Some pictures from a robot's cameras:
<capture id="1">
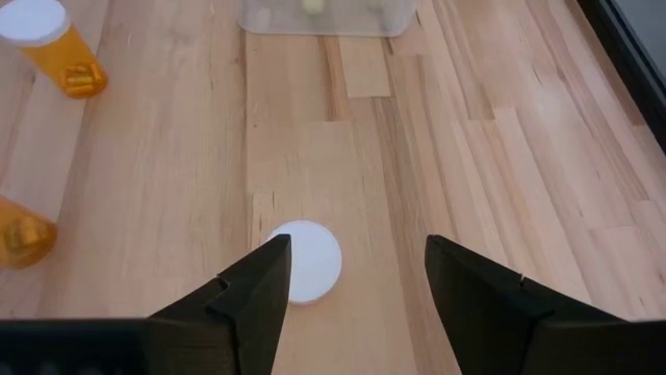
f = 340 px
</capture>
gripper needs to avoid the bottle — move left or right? right
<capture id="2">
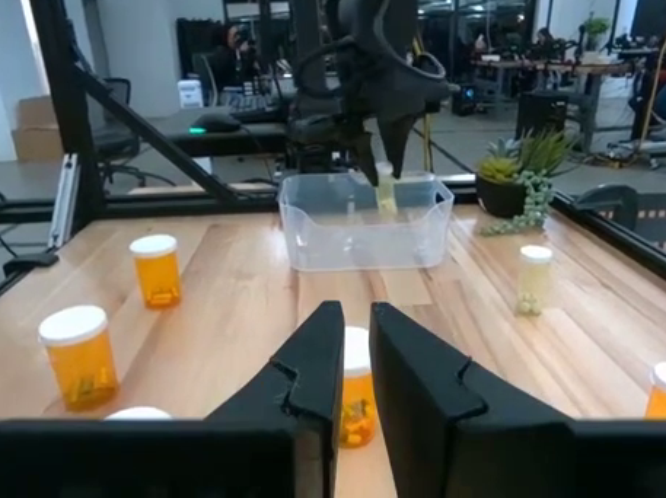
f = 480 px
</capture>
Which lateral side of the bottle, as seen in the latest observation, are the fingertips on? left
